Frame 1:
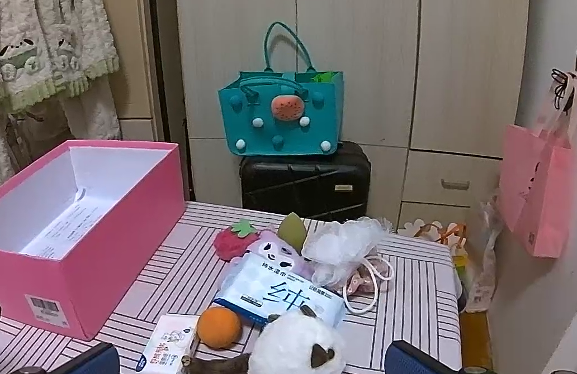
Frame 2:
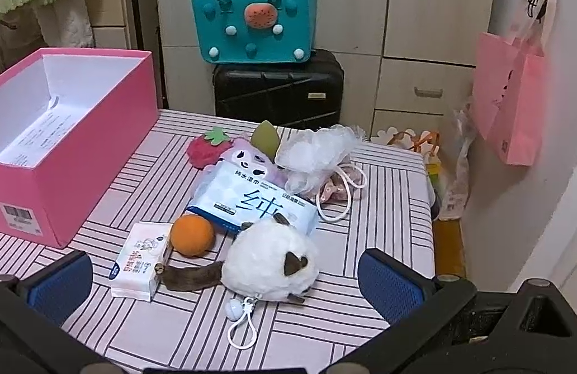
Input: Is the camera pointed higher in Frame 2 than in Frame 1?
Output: No.
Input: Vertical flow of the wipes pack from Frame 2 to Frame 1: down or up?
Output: Down.
